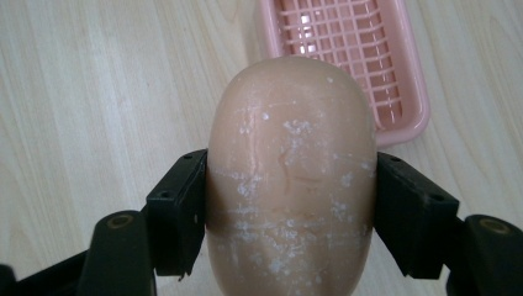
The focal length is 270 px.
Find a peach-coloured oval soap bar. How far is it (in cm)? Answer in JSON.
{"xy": [291, 160], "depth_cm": 6.8}
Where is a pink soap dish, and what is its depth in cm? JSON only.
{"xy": [350, 33], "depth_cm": 17.2}
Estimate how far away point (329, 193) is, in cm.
7.0
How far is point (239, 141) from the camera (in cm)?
7.2
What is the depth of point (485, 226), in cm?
6.2
